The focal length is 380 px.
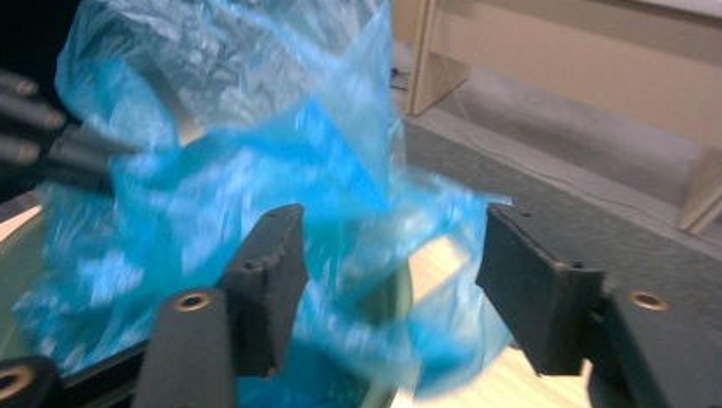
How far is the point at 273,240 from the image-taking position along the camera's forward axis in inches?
3.26

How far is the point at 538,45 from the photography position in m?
1.365

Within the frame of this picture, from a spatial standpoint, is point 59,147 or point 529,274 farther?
point 59,147

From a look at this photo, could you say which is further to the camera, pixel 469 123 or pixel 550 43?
pixel 469 123

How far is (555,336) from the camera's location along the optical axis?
73 mm

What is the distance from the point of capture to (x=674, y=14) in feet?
3.599

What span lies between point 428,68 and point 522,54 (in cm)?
43.3

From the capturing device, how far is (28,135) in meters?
0.179

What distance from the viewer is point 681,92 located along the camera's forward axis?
1.182 metres

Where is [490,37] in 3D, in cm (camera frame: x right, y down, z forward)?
(50.2, -65.1, 145.2)

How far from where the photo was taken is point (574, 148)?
67.56 inches

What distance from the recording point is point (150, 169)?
7.49 inches

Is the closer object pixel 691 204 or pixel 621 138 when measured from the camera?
pixel 691 204

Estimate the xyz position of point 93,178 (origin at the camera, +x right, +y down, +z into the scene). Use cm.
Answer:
(-13.1, -1.3, 18.1)

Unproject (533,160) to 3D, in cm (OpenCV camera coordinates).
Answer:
(75.5, -18.9, 164.2)

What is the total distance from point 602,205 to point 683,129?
359mm

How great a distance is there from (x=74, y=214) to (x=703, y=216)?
1759mm

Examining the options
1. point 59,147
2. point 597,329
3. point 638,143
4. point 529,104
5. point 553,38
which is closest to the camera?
point 597,329

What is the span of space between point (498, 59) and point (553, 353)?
63.60 inches

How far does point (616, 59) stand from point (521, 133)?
1.870ft

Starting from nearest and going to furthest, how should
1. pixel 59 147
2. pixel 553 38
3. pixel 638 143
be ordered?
pixel 59 147
pixel 553 38
pixel 638 143

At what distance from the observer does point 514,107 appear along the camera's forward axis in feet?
6.406

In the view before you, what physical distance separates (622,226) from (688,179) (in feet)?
1.627
